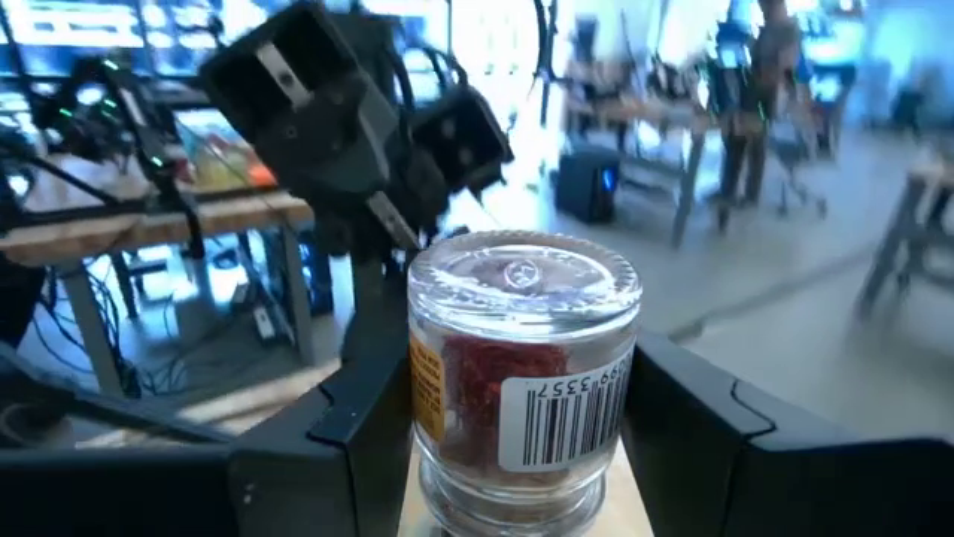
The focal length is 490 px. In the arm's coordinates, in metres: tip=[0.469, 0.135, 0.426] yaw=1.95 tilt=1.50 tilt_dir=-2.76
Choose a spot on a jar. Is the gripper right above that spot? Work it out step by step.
Jar: pixel (525, 297)
Going straight down, the gripper lands at: (520, 346)
Offset right in the picture: about -0.001 m
Offset up in the picture: about -0.024 m, ignoring height (the point only appears above the landing spot because of the viewpoint)
Picture right, in the arm's axes = (cos(yaw), sin(yaw)) = (cos(1.95), sin(1.95)) = (-0.370, 0.929)
Picture up, in the arm's axes = (-sin(yaw), cos(yaw)) = (-0.929, -0.370)
Move = offset right * picture right + offset up * picture up = -0.001 * (-0.370, 0.929) + (-0.024) * (-0.929, -0.370) = (0.023, 0.008) m
Target = tip + move = (0.469, 0.135) + (0.023, 0.008) = (0.492, 0.143) m
Distance to move = sqrt(0.023^2 + 0.008^2) = 0.024 m
Lined up (within 0.02 m)? 0.024 >= 0.02, so no
